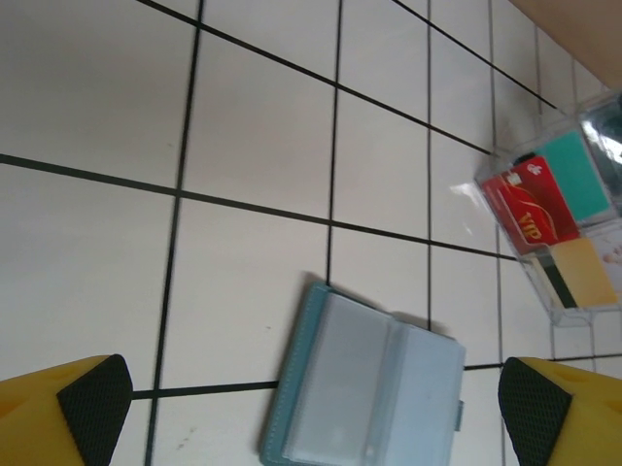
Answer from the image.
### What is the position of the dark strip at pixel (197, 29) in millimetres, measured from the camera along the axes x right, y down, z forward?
(-63, -117, 217)

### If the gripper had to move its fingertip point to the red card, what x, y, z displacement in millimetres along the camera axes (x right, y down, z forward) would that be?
(197, -67, 255)

